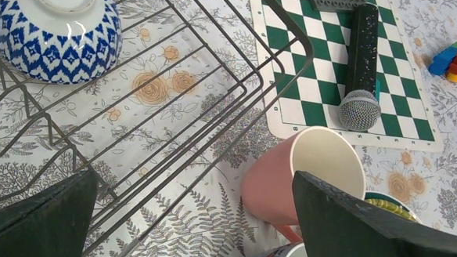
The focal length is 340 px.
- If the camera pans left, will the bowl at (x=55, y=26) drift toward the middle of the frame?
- yes
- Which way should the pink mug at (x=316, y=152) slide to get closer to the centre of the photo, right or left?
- left
